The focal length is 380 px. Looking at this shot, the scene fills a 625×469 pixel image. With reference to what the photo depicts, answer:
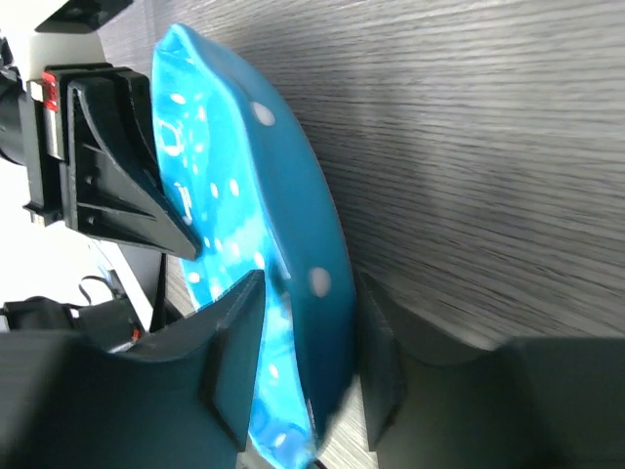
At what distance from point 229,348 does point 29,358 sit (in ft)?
0.191

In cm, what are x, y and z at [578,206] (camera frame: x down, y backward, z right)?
(-0.7, -9.5, 6.6)

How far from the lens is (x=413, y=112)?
12.5 cm

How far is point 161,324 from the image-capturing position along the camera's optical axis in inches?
16.68

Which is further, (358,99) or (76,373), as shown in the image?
(358,99)

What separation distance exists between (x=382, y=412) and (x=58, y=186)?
0.804ft

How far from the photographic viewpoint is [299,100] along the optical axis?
167mm

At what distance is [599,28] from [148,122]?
0.239 meters

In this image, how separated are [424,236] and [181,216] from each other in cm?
16.8

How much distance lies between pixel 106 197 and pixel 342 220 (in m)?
0.168

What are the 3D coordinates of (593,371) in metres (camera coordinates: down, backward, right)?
(0.012, -0.032, 0.024)

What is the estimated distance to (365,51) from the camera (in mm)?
134

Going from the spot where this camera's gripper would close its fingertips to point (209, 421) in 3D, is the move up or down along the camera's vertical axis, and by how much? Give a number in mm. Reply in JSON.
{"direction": "down", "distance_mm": 18}

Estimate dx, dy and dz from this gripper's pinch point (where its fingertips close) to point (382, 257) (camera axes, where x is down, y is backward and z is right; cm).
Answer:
(-0.9, -0.1, 3.0)

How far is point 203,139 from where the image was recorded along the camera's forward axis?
209 mm

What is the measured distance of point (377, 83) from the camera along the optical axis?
5.26 inches

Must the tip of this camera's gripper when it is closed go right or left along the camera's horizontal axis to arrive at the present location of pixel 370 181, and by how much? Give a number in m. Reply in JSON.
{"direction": "right", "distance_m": 0.024}

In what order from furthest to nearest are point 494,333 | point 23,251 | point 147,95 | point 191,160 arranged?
point 23,251, point 147,95, point 191,160, point 494,333

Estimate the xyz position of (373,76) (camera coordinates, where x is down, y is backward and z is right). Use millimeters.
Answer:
(-55, -134, 21)

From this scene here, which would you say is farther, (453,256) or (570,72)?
(453,256)

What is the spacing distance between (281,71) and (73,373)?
16.1 cm

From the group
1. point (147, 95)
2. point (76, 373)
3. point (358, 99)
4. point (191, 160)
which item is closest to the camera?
point (76, 373)

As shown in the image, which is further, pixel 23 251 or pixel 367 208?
pixel 23 251

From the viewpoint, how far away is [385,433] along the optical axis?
82 millimetres

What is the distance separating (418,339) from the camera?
0.265 feet

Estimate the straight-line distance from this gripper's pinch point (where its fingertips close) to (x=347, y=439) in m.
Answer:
0.105

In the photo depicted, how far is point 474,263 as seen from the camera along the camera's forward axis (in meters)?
0.121
